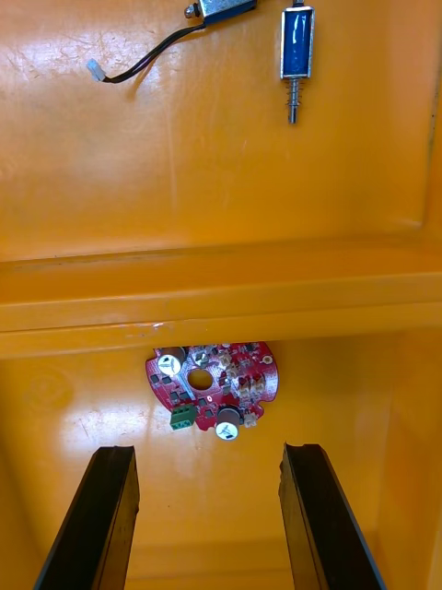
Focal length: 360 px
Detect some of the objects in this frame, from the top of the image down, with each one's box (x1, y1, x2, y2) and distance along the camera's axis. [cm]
1. blue solenoid: [281, 2, 315, 124], 17.5 cm
2. red circuit board: [145, 342, 279, 431], 24.1 cm

